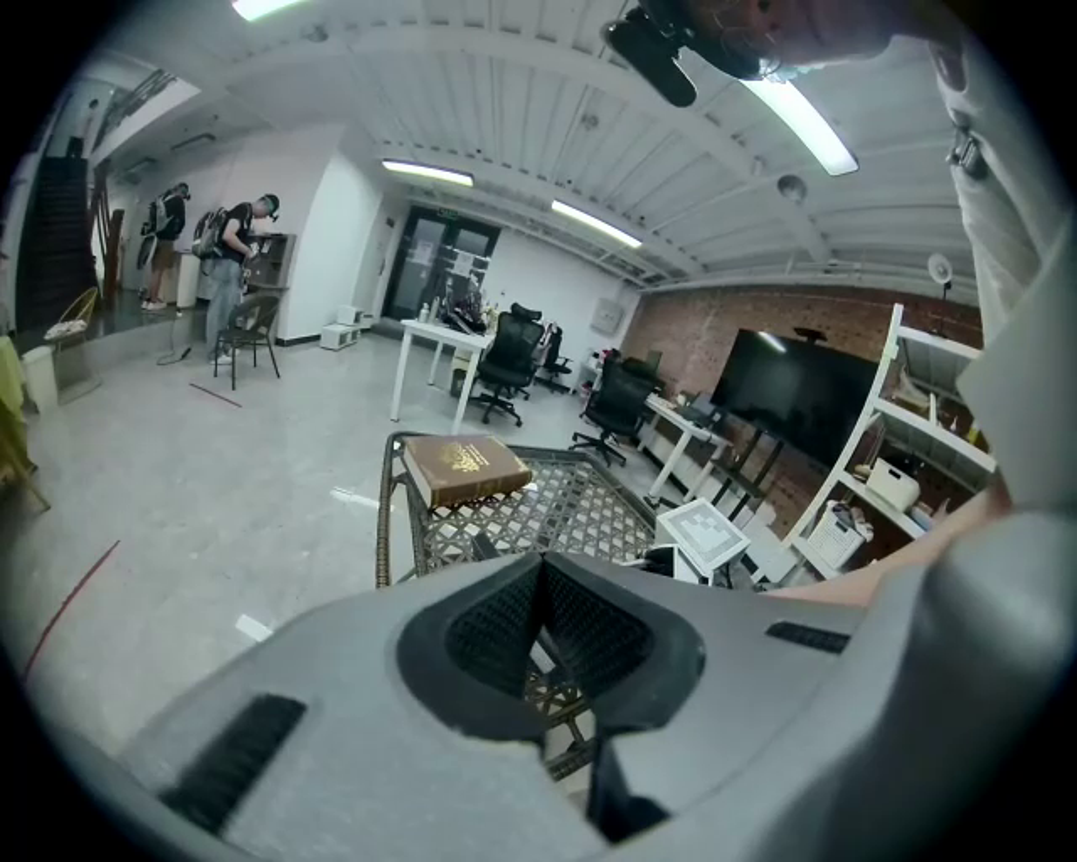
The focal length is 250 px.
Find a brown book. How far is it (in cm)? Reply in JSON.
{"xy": [455, 472], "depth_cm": 42.0}
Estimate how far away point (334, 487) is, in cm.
104.0
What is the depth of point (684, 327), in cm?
329.7
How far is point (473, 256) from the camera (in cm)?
432.3
